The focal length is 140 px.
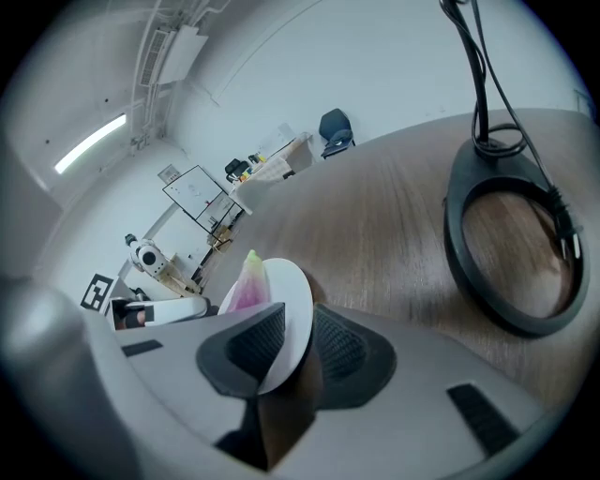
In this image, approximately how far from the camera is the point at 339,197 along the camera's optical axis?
0.209 m

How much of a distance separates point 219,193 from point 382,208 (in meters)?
3.771

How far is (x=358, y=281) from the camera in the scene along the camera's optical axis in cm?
11.5

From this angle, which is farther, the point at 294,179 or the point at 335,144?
the point at 335,144

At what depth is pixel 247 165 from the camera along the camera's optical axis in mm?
2520

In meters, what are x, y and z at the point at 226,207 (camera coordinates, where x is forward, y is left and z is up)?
(3.470, 1.893, 0.778)

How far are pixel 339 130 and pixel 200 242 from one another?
361.5cm

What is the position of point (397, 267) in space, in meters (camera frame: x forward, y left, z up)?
(0.101, -0.081, -0.025)

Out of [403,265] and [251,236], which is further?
[251,236]

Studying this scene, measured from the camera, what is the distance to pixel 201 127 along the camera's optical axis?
210.9cm

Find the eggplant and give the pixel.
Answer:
[249, 285]

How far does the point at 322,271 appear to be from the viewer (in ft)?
0.475

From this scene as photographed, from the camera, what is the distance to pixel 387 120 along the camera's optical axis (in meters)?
1.281

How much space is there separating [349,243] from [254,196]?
1109 millimetres

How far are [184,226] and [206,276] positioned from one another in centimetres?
135.7

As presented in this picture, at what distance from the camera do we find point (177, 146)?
257.9 cm

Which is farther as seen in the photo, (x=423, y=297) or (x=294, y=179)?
(x=294, y=179)

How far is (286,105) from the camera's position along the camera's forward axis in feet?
5.097

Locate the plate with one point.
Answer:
[291, 295]
